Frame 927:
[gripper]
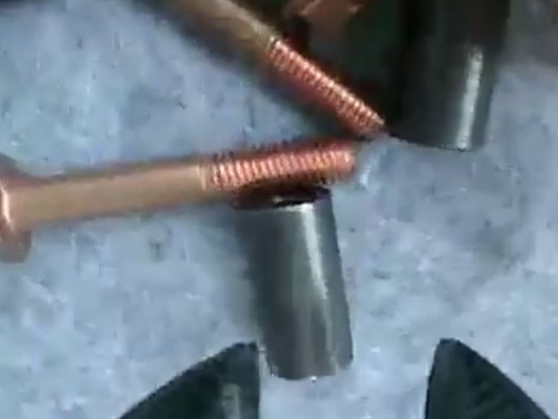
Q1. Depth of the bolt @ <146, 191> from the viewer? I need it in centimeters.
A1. 13.7

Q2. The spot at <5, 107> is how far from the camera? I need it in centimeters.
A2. 14.4

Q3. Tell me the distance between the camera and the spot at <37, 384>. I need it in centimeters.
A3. 15.7

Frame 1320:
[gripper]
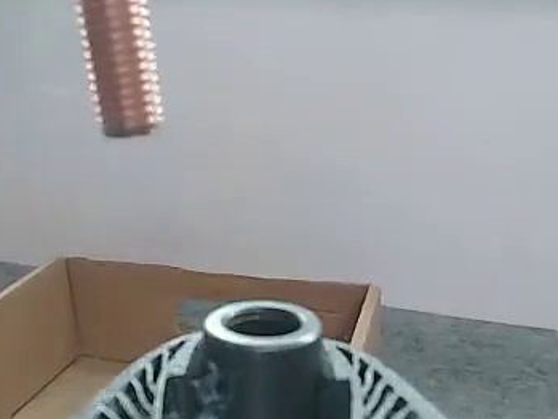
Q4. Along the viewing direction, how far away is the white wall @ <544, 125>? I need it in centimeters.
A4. 41.5

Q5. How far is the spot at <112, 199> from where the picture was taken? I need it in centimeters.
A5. 55.0

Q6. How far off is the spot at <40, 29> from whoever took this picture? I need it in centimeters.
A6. 51.7

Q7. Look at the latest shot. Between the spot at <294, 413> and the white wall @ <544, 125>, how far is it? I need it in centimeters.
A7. 35.1

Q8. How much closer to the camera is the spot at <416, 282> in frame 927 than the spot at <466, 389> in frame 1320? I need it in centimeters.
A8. 24.1

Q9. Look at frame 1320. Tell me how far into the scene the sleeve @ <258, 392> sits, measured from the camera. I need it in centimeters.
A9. 10.8

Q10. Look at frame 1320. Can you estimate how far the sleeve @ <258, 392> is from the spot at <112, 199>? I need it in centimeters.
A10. 45.9

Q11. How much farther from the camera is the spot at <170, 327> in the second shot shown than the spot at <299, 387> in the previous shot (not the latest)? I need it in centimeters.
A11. 27.3

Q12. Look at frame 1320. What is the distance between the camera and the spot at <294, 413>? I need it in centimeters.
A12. 11.0

